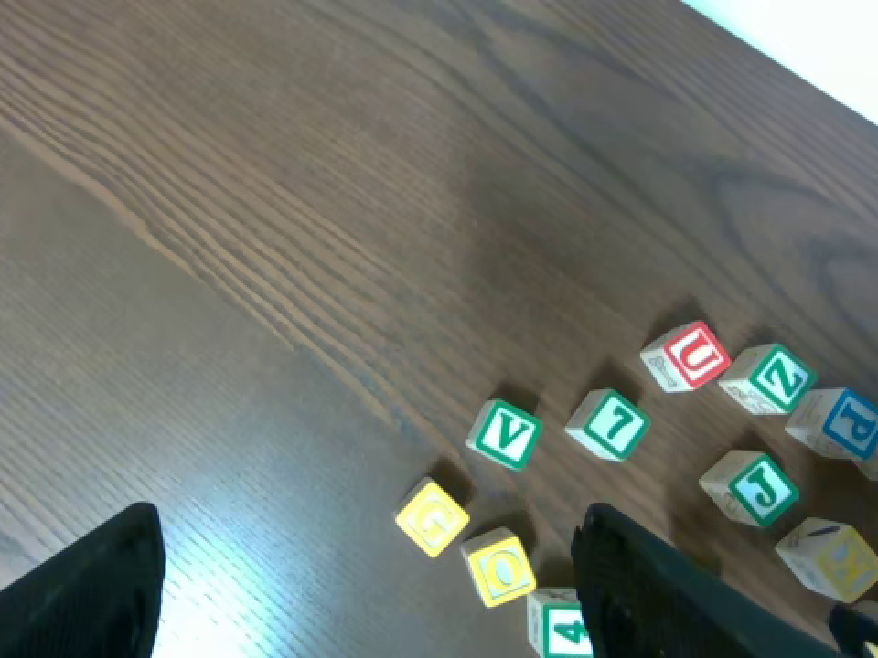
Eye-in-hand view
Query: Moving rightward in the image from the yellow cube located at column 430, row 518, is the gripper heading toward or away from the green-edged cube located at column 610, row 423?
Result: Toward.
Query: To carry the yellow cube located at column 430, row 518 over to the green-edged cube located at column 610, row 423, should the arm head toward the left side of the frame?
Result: No.
